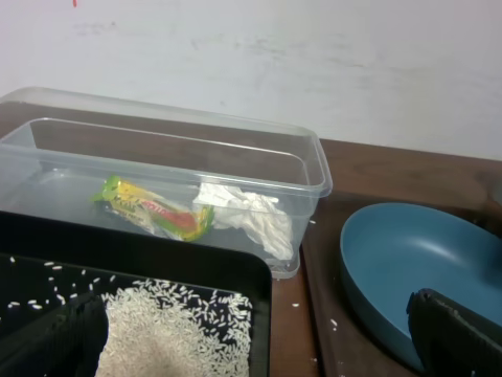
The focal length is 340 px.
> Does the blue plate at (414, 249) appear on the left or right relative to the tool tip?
right
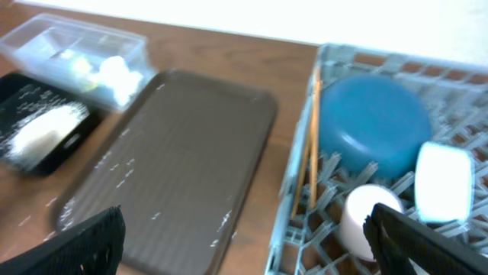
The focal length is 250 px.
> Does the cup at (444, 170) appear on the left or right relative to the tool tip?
right
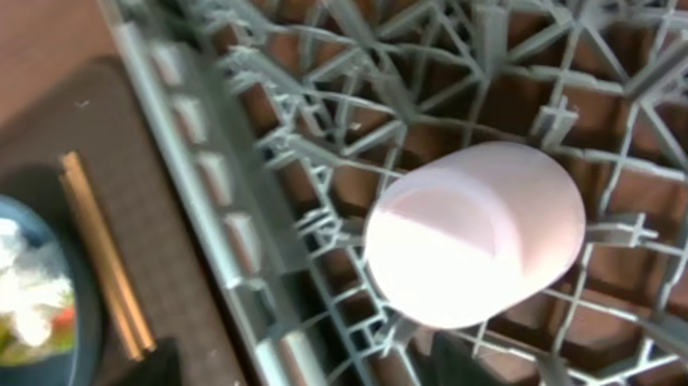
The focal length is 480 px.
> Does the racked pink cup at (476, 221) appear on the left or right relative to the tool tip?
right
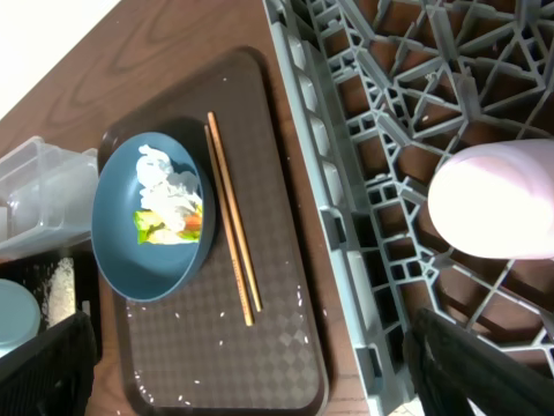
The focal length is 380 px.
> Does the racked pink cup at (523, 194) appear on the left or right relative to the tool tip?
right
